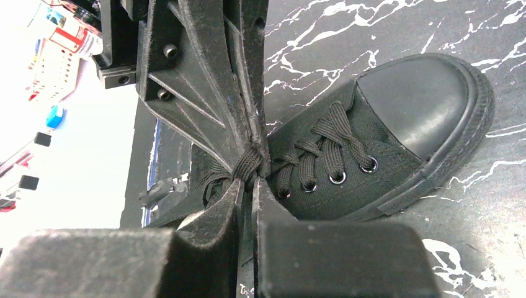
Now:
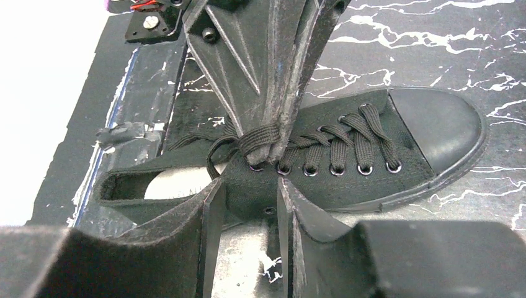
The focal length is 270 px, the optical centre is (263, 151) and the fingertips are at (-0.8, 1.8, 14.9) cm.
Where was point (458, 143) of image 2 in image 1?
[441, 116]
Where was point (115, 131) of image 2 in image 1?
[152, 192]
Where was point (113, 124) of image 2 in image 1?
[152, 185]
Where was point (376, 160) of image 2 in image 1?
[346, 164]
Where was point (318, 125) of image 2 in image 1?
[295, 140]
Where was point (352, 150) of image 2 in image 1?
[321, 161]
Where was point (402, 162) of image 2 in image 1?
[377, 158]
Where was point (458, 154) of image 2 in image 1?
[446, 128]
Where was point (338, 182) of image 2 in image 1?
[313, 199]
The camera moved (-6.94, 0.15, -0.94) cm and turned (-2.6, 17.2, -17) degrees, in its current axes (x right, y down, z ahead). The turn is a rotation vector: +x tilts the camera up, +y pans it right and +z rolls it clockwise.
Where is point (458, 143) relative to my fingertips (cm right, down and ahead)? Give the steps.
Same point in image 1: (441, 116)
Lens distortion: small
With the camera's turn undone = (441, 116) rotated by (2.6, -17.2, 17) degrees = (346, 145)
Parallax in x = 346 - 458 = -112 px
Pixels from centre = 346 - 263 = 83 px
Depth = (focal length * move right - pixels from centre * move ahead) / parallax = (270 * (-6.94) - 83 * (-0.94)) / (-112) = (-1873.8 - (-78.02)) / (-112) = -1795.78 / (-112) = 16.0 cm
Right of the camera = (x - centre x) * depth / focal length = (458 - 263) * 16.0 / 270 = 11.6 cm
Down from the camera = (y - centre y) * depth / focal length = (143 - 151) * 16.0 / 270 = -0.5 cm
From the fingertips = (right, down, depth) - fingertips = (11.6, -0.5, 16.0) - (-0.8, 1.8, 14.9) = (12.4, -2.3, 1.1) cm
Between the fingers? no
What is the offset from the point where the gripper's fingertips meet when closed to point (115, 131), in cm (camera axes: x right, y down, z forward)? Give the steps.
Same point in image 1: (152, 192)
Lens distortion: small
With the camera's turn undone = (152, 192) rotated by (2.6, -17.2, 17) degrees = (34, 132)
Parallax in x = 34 - 115 = -81 px
Pixels from centre = 34 - 263 = -229 px
Depth = (focal length * move right - pixels from centre * move ahead) / parallax = (270 * (-6.94) - (-229) * (-0.94)) / (-81) = (-1873.8 - 215.26) / (-81) = -2089.06 / (-81) = 25.8 cm
Right of the camera = (x - centre x) * depth / focal length = (115 - 263) * 25.8 / 270 = -14.1 cm
Down from the camera = (y - centre y) * depth / focal length = (131 - 151) * 25.8 / 270 = -1.9 cm
From the fingertips = (right, down, depth) - fingertips = (-14.1, -1.9, 25.8) - (-0.8, 1.8, 14.9) = (-13.3, -3.7, 10.9) cm
Between the fingers? no
